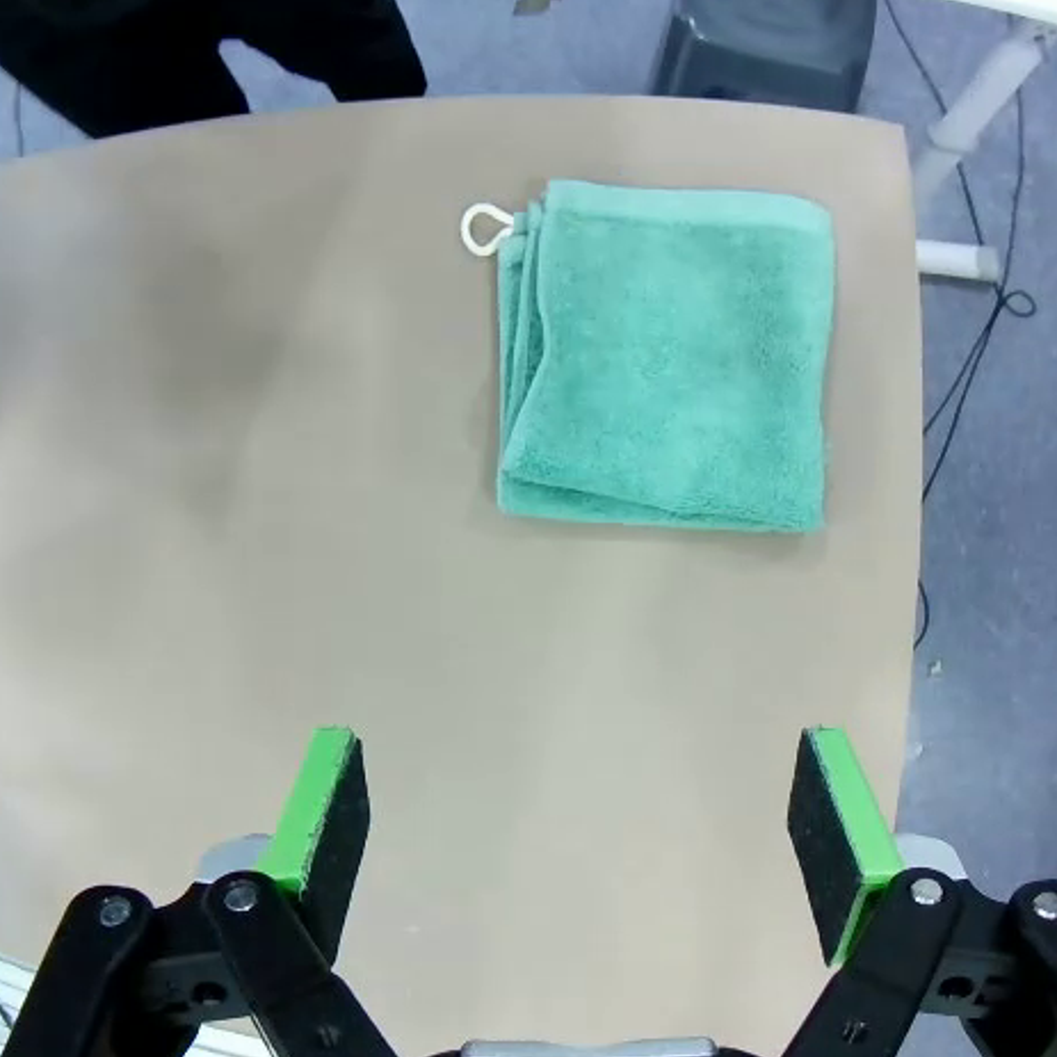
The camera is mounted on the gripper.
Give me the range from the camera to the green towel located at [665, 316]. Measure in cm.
about 41.9 cm
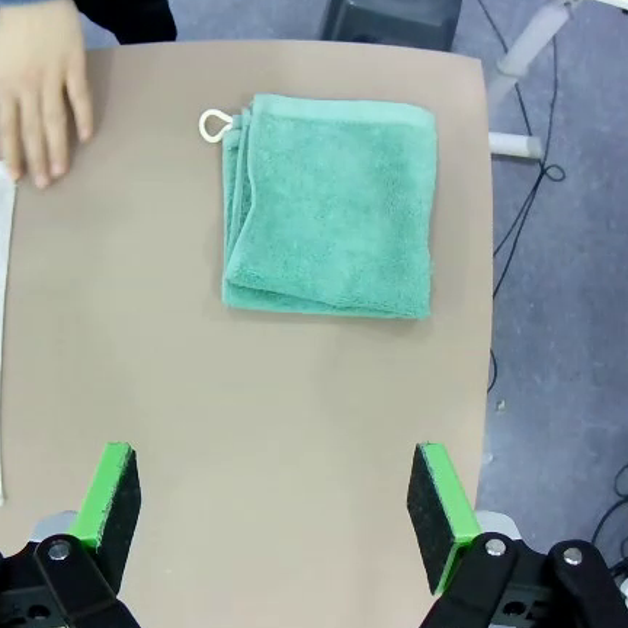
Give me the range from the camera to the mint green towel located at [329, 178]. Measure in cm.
about 41.8 cm
